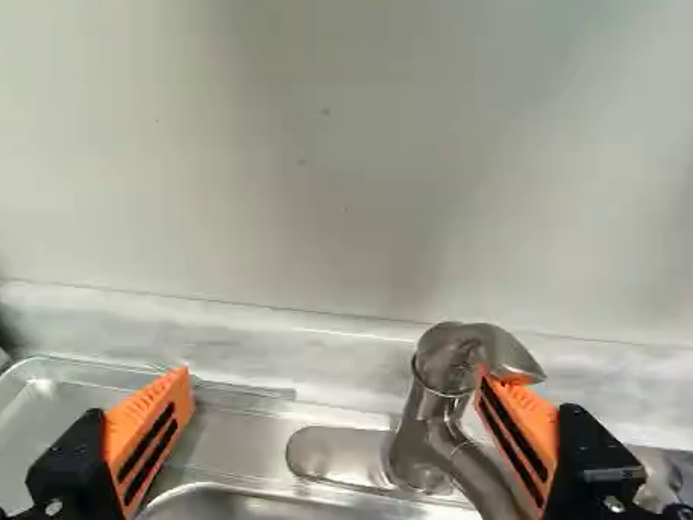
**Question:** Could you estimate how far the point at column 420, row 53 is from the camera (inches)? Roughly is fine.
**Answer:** 10

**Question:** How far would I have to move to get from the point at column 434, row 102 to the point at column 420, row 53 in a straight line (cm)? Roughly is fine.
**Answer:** 3

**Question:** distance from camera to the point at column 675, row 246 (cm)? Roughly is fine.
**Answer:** 30

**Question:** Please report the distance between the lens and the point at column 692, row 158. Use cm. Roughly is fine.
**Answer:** 26

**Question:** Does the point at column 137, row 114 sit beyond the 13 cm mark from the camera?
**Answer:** yes

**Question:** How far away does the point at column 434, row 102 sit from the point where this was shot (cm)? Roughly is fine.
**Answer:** 26

